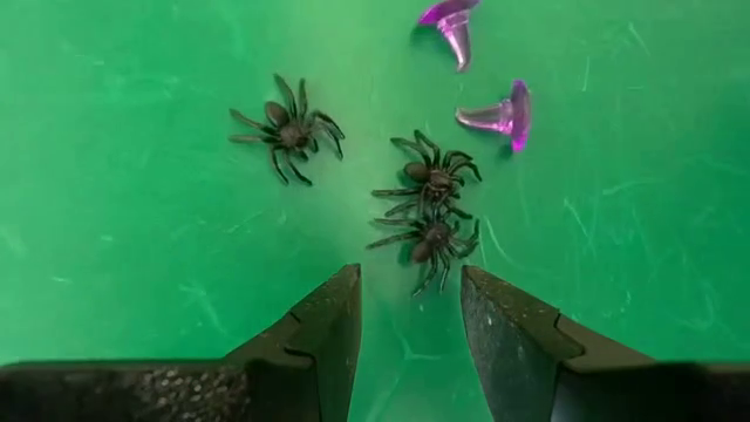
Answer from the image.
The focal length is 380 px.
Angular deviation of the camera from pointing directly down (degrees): 13
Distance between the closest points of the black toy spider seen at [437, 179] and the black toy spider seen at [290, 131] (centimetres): 1.4
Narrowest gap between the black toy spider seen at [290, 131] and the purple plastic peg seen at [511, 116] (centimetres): 3.9
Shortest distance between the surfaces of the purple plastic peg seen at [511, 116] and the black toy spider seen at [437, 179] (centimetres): 0.9
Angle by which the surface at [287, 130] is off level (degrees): 3
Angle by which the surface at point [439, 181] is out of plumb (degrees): 88
